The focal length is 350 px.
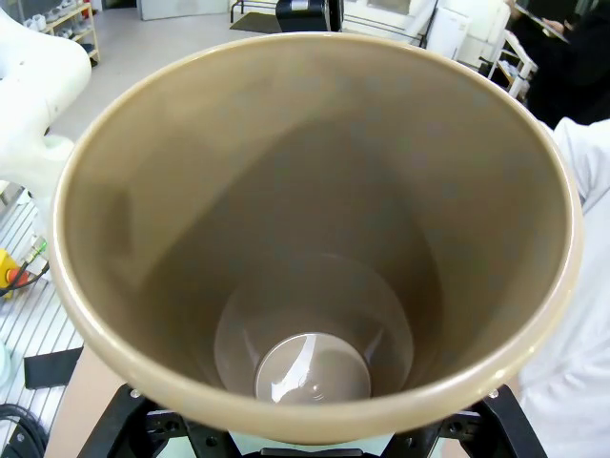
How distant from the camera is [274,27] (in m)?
3.110

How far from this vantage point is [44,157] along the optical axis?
389mm

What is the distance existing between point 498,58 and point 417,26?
100.3 centimetres

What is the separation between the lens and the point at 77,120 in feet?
6.491

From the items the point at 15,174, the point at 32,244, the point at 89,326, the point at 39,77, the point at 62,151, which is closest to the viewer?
the point at 89,326

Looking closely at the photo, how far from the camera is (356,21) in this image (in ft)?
10.339

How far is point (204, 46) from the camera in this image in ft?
8.984

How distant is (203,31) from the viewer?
2.956m

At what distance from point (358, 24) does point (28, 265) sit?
12.106 ft

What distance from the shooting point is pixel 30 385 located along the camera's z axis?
0.424 m

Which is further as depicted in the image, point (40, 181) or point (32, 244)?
point (32, 244)

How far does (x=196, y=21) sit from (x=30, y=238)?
11.646ft

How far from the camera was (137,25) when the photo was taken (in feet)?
10.055

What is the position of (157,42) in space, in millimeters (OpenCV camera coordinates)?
(-1471, -1888, 2758)

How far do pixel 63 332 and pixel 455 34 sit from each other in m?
3.694

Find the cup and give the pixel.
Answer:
[315,239]

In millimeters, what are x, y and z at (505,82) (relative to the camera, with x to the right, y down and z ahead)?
(1638, -1293, 2365)

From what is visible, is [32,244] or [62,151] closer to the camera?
[62,151]
